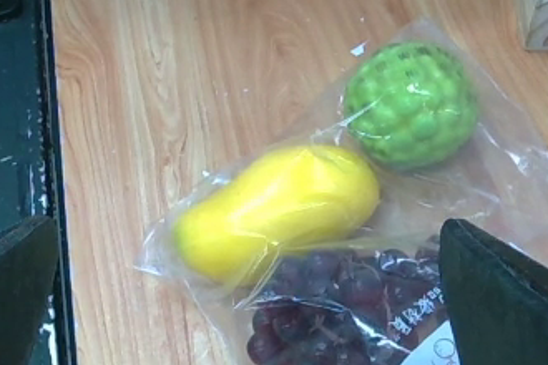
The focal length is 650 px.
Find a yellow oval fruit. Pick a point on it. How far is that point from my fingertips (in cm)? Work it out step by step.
Where the fingertips would meet: pixel (244, 236), depth ≈ 14.9 cm
Yellow oval fruit: pixel (301, 196), depth ≈ 35.0 cm
Ahead = object depth - fingertip depth = 35.0 - 14.9 = 20.1 cm
Right of the fingertips ≈ 2.2 cm
Down from the fingertips ≈ 0.5 cm
Distance = √(ahead² + right² + down²) = √(20.1² + 2.2² + 0.5²) = 20.2 cm
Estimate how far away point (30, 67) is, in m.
0.506
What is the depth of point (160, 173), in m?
0.440
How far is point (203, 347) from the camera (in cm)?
37.6
